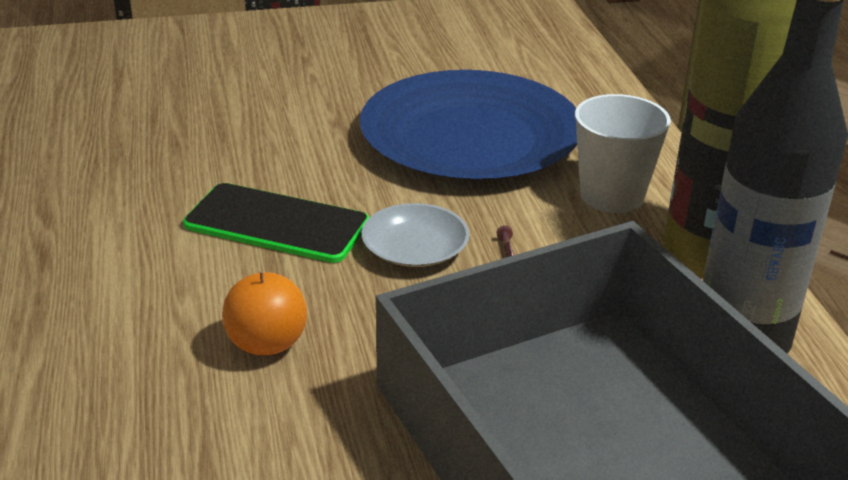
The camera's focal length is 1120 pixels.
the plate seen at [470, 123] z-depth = 115 cm.
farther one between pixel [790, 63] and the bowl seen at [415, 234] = The bowl seen at [415, 234].
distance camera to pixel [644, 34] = 292 cm.
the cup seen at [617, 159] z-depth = 98 cm.
